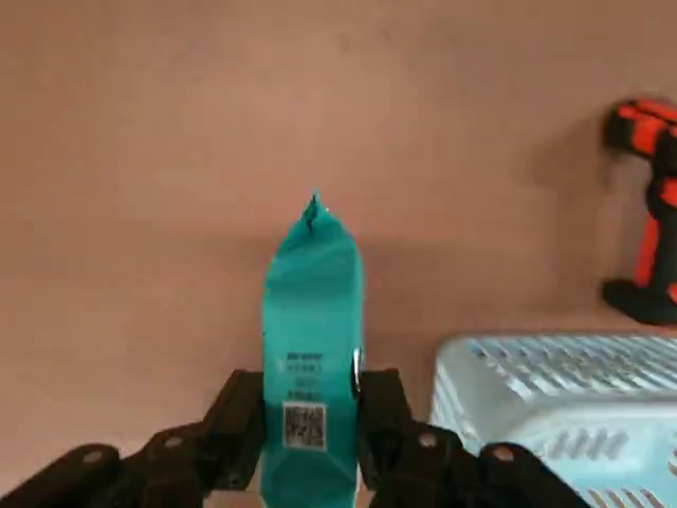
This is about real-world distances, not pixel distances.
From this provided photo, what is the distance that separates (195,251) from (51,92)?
0.17 meters

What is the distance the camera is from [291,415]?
0.12m

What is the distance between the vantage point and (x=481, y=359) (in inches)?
13.06

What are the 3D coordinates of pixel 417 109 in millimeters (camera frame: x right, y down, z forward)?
(66, -129, 354)

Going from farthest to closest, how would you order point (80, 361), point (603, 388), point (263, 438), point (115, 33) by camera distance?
point (80, 361)
point (115, 33)
point (603, 388)
point (263, 438)

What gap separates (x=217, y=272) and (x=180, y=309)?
0.165 ft

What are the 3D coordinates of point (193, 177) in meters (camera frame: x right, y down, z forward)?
(-0.128, -0.070, 0.351)

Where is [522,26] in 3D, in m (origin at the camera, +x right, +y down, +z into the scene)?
(0.154, -0.197, 0.346)

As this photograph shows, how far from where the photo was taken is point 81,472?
0.279 feet

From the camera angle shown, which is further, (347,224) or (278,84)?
(347,224)

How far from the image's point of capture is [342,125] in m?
0.35

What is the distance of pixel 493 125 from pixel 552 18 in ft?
0.33

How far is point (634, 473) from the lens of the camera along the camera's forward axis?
457 mm

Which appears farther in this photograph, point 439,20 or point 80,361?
point 80,361

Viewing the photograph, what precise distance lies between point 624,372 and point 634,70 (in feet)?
0.87

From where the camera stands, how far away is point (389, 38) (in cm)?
33.9

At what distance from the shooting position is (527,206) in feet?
1.26

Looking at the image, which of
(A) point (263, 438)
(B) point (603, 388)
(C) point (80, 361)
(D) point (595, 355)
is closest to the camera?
(A) point (263, 438)

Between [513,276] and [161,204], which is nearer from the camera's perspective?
[161,204]

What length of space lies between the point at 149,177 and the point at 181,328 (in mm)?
140

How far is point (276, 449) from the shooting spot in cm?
11.7

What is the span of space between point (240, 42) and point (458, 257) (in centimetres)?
26.7

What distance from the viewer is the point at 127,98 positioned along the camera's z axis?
13.09 inches
